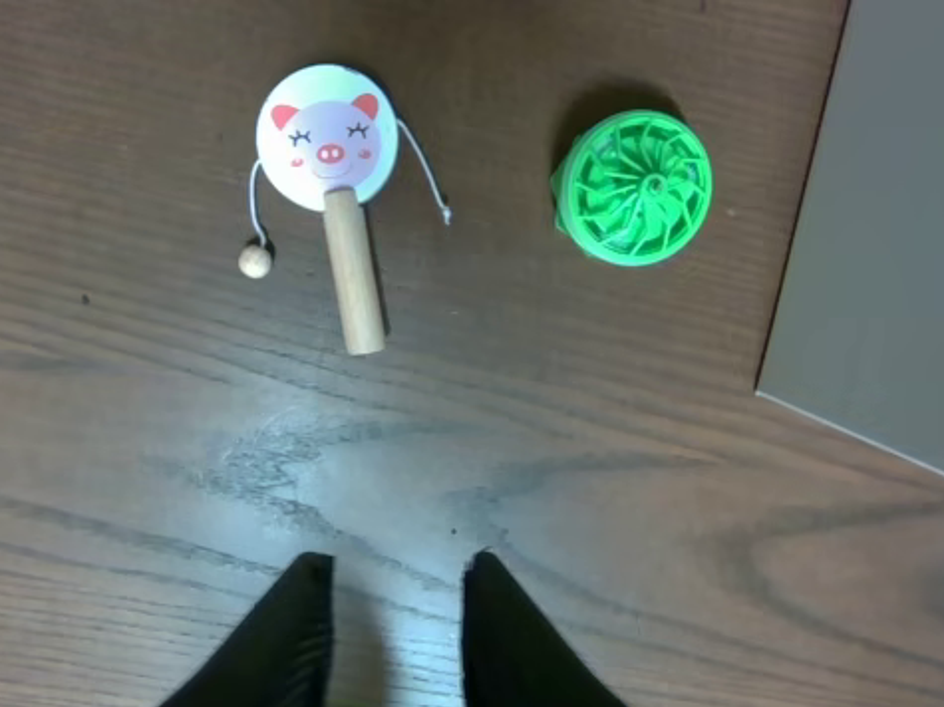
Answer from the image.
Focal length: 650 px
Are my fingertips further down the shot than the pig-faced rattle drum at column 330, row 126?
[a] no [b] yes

[b]

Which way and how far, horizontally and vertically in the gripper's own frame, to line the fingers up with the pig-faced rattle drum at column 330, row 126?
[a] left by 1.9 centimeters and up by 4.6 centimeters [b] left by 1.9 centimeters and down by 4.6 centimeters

[a]

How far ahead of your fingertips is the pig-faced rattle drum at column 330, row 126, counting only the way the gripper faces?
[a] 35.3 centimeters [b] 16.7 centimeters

[b]

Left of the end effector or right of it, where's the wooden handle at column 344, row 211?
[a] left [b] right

[a]

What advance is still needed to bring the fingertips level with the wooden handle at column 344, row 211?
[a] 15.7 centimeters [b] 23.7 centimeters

[a]

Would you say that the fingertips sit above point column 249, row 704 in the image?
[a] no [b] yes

[b]

